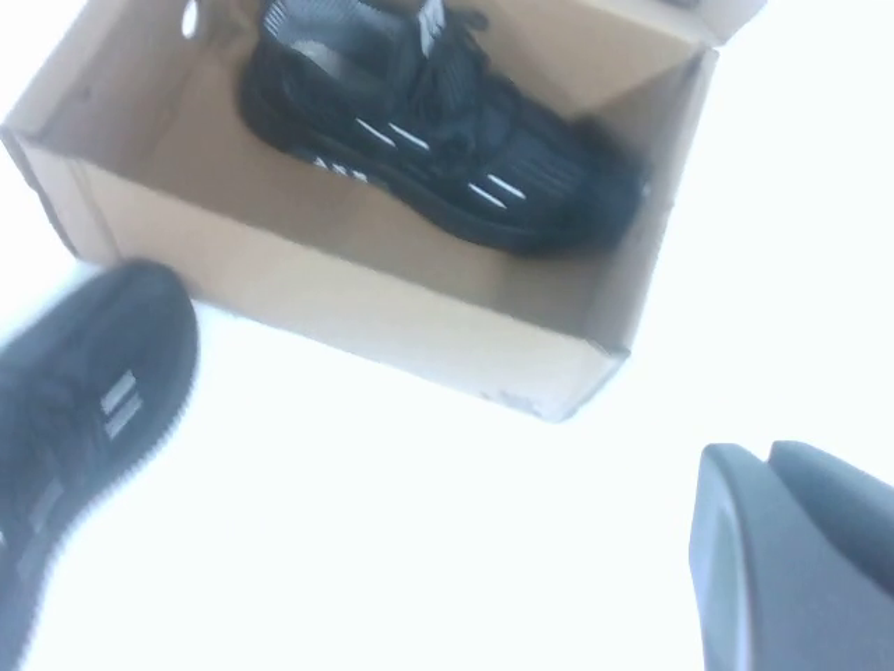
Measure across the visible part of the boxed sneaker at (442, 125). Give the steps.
Physical span ≈ 10.5 cm
Endpoints: (405, 203), (481, 48)
Span in the image = sqrt((481 - 405)^2 + (203 - 48)^2) = 173 px
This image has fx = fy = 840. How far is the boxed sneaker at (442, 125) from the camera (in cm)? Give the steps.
Distance from the camera = focal length * physical span / span in the image = 840 * 10.5 / 173 = 51.0 cm
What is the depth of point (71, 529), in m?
0.45
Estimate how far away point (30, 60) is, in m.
0.58
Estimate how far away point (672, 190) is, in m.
0.45
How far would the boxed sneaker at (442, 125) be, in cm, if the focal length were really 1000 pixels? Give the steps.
Distance from the camera = focal length * physical span / span in the image = 1000 * 10.5 / 173 = 60.7 cm
